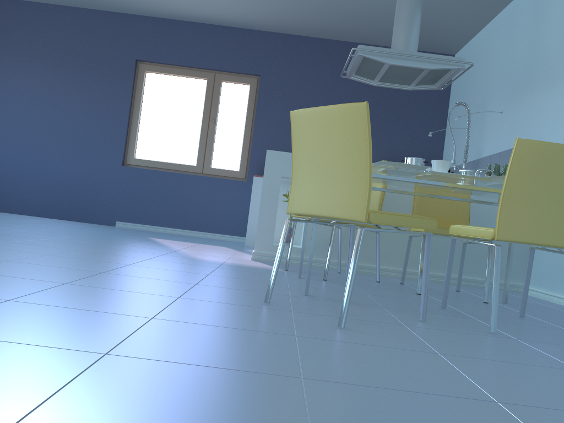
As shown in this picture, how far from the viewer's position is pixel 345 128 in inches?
61.2

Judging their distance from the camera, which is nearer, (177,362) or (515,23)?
(177,362)

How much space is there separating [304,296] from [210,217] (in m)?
3.78

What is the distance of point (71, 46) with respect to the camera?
225 inches

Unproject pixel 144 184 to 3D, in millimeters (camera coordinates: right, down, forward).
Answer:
(-1611, -312, 5703)

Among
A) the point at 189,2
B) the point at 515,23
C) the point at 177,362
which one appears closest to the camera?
the point at 177,362

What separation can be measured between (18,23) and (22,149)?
58.1 inches

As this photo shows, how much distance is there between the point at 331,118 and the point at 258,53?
446 cm

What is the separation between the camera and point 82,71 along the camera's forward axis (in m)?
5.72

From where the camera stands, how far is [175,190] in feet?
18.7

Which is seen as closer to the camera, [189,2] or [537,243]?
[537,243]

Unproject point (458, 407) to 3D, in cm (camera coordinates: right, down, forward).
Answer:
(33, 36, 90)

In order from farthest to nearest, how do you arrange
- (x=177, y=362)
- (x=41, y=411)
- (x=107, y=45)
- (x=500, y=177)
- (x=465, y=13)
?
(x=107, y=45) > (x=465, y=13) > (x=500, y=177) > (x=177, y=362) > (x=41, y=411)

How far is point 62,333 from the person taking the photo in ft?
3.49

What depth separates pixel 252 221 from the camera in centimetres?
510

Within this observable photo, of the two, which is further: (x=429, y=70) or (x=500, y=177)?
(x=429, y=70)

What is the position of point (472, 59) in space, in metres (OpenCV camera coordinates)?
(2.01, -1.61, 5.17)

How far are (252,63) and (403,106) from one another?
6.05 ft

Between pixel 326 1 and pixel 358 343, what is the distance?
425cm

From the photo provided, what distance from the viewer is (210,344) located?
112 cm

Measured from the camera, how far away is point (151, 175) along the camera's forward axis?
570 cm

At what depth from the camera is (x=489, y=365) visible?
49.5 inches

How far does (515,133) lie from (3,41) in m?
5.61
